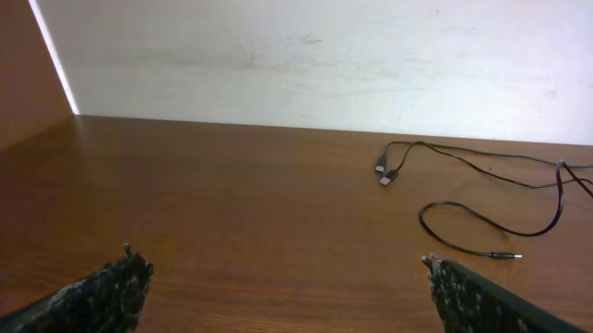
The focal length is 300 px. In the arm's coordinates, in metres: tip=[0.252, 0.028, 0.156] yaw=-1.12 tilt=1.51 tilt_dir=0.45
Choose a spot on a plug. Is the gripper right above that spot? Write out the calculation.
Plug: pixel (392, 175)
Spot straight below the gripper: below the image
Gap right in the image ≈ 0.147 m
Gap up in the image ≈ 0.328 m
Image right, in the arm's axes = (cos(yaw), sin(yaw)) = (cos(-1.12), sin(-1.12)) = (0.436, -0.900)
Image up, in the arm's axes = (-sin(yaw), cos(yaw)) = (0.900, 0.436)
Move = gap right × image right + gap up × image up = 0.147 × (0.436, -0.900) + 0.328 × (0.900, 0.436) = (0.359, 0.011) m
Target = tip + move = (0.252, 0.028) + (0.359, 0.011) = (0.611, 0.039) m
Distance to move = √(0.359² + 0.011²) = 0.359 m
Lined up (within 0.02 m)? 0.359 ≥ 0.02, so no
